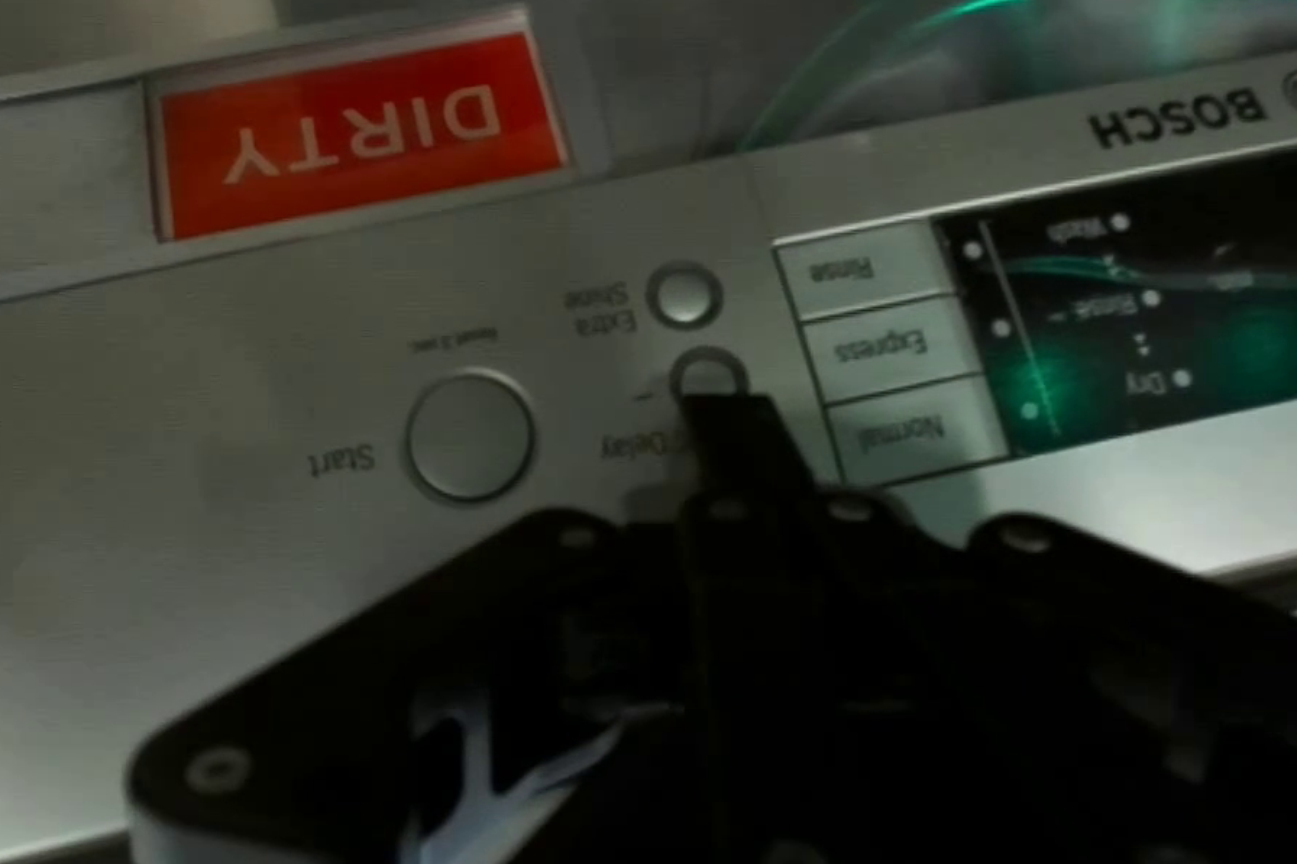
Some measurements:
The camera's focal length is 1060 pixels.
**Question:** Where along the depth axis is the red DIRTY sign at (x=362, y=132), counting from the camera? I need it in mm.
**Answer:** 208 millimetres

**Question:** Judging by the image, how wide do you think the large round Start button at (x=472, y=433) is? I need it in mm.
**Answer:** 22 millimetres

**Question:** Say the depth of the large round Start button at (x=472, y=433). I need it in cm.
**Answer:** 17.7 centimetres

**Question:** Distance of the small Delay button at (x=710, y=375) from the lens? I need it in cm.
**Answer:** 18.0 centimetres

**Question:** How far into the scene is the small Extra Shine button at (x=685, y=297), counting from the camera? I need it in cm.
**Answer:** 18.5 centimetres

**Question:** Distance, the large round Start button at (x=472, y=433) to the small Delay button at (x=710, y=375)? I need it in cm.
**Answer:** 4.1 centimetres

